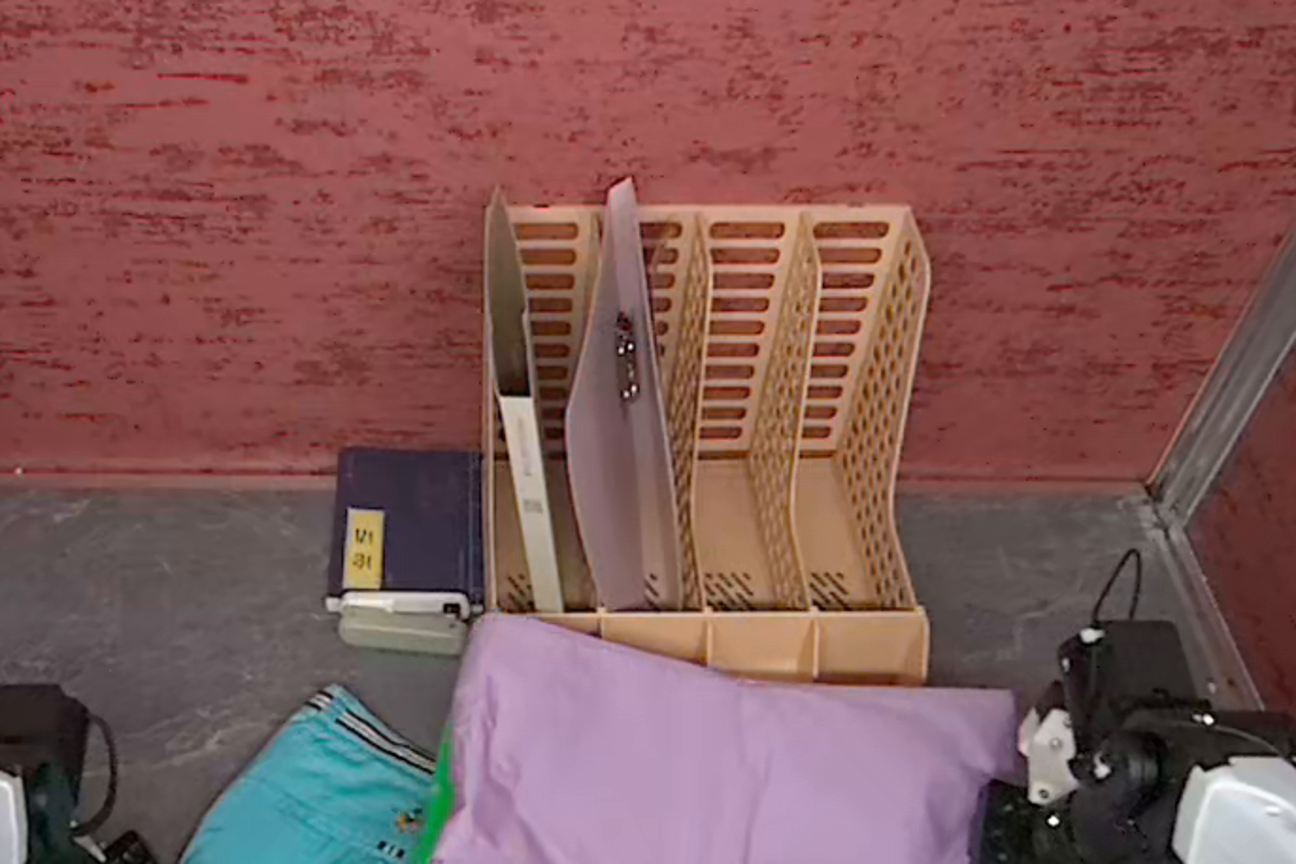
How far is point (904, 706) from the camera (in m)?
0.93
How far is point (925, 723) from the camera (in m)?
0.92
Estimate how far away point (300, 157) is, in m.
1.01
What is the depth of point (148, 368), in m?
1.17
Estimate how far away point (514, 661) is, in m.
0.91
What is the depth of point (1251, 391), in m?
1.15
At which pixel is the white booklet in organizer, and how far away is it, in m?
(531, 497), 0.926 m
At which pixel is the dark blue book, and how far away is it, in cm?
(415, 512), 121.8 cm
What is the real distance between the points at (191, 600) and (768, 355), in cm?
52.7
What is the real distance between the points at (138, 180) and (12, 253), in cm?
13.3
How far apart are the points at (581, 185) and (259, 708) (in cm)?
47.3
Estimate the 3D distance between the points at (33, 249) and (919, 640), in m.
0.75
